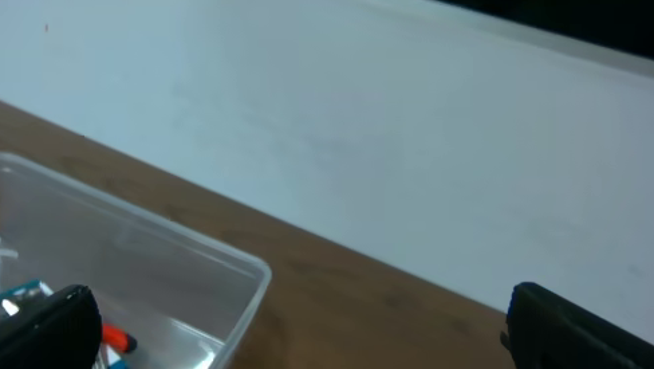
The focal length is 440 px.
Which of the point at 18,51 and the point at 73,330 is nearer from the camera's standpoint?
the point at 73,330

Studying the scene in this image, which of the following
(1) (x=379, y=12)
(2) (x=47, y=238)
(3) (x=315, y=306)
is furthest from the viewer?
(1) (x=379, y=12)

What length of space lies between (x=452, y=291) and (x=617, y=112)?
0.319m

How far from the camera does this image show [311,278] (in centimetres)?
57.8

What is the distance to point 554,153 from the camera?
0.574 m

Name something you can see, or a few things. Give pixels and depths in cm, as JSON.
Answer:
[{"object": "white wall", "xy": [406, 122], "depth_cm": 60.3}]

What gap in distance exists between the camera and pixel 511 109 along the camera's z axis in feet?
1.866

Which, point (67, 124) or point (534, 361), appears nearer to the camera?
point (534, 361)

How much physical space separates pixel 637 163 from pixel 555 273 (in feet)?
0.572

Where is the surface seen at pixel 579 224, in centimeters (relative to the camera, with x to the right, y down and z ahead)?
(32.8, 5.1, 59.4)

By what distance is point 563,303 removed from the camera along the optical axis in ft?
0.277

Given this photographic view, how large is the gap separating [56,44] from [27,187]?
0.406 m

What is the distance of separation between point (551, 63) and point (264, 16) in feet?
1.243

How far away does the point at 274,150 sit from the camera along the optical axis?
0.662 metres

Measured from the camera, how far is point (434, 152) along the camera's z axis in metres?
0.607

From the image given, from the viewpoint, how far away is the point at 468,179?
0.608 metres

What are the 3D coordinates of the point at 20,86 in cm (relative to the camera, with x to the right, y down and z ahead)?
(-56.2, -17.9, 74.5)

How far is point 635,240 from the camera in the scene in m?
0.585
